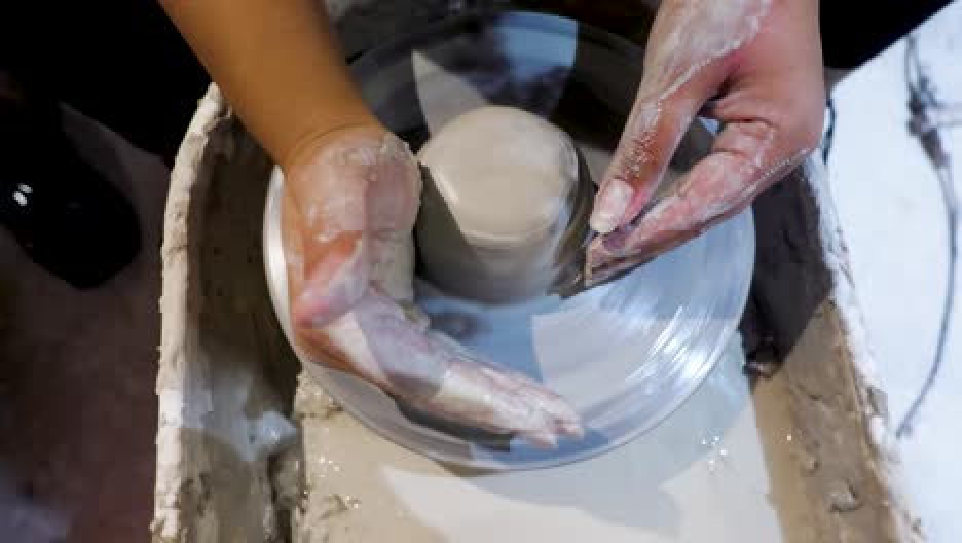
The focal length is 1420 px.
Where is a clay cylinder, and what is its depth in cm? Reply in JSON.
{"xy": [502, 206], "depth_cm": 86.4}
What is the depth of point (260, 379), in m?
1.040
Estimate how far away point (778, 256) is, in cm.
105.3
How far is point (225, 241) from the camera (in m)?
1.017
